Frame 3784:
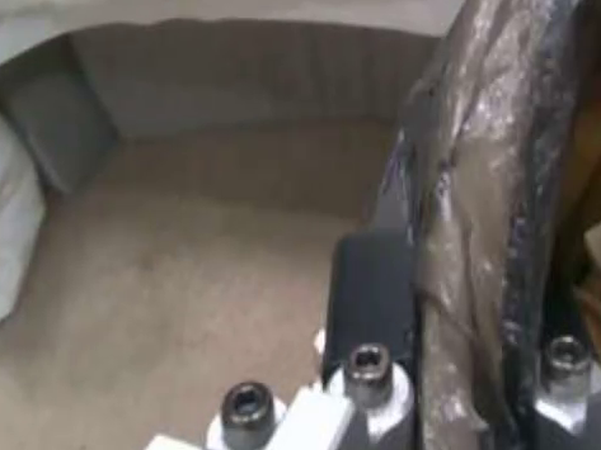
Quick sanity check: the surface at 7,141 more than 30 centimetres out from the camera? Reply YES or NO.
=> YES
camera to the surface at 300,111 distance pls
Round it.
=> 75 centimetres
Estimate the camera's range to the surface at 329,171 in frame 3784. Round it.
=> 75 centimetres
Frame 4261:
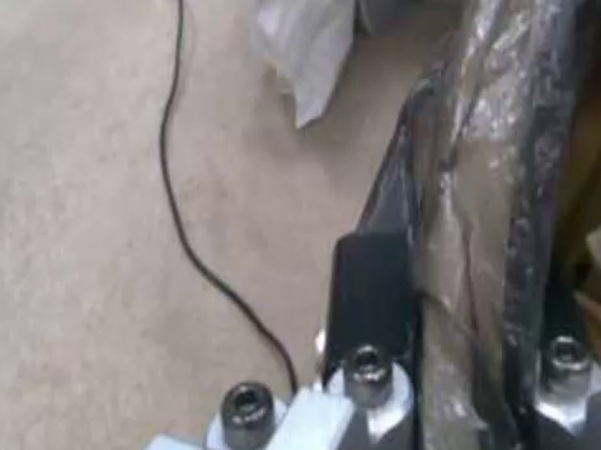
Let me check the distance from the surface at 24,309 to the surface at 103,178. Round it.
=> 16 centimetres
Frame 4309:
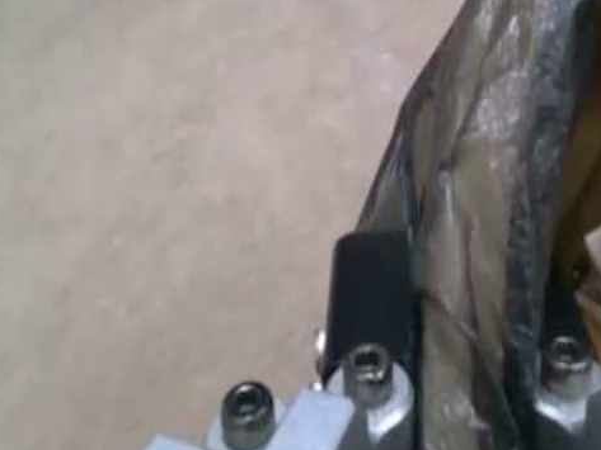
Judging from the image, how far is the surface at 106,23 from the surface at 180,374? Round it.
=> 57 centimetres
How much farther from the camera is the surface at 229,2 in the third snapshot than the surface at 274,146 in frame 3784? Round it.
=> 23 centimetres
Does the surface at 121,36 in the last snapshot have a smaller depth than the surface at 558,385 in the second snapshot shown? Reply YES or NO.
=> NO
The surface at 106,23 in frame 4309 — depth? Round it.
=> 107 centimetres
